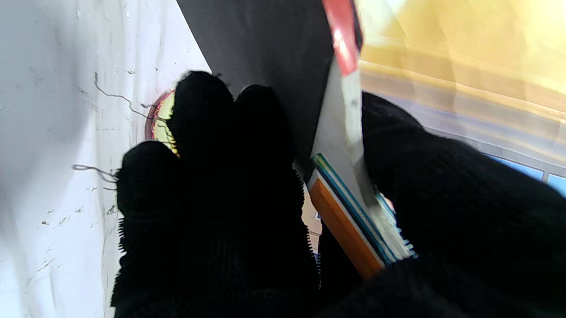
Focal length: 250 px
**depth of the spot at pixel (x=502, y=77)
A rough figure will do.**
51 centimeters

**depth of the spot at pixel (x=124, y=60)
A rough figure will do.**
24 centimeters

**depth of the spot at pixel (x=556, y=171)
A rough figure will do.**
50 centimeters

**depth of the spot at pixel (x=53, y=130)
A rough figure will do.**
19 centimeters

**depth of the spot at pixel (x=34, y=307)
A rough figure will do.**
22 centimeters

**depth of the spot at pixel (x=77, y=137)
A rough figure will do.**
21 centimeters

